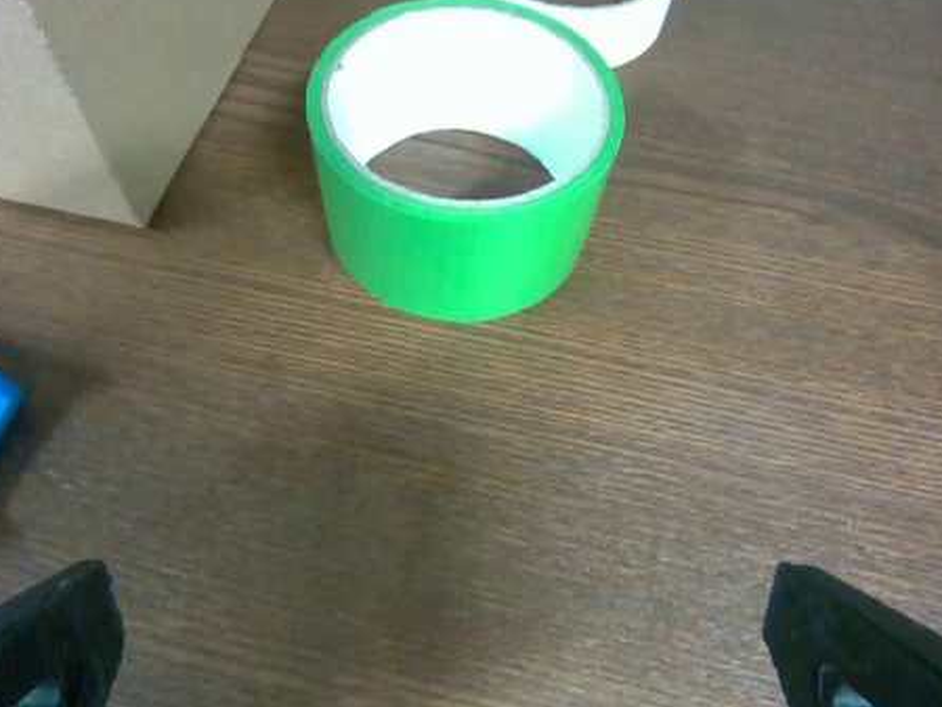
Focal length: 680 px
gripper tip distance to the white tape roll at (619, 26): 23 cm.
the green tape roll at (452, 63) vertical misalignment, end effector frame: 6 cm up.
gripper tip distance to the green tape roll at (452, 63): 18 cm.
